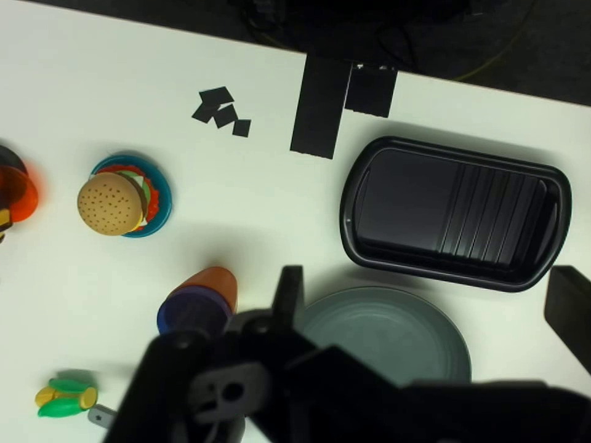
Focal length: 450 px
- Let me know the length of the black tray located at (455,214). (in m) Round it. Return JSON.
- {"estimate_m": 0.26}
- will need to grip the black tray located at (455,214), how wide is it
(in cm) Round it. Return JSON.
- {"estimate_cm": 15}
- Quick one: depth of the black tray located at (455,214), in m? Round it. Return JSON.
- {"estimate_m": 0.53}
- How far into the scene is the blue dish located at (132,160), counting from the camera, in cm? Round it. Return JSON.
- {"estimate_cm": 51}
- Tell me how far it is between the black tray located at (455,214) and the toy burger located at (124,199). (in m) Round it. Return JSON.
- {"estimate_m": 0.37}
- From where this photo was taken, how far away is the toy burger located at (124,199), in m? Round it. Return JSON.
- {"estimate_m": 0.47}
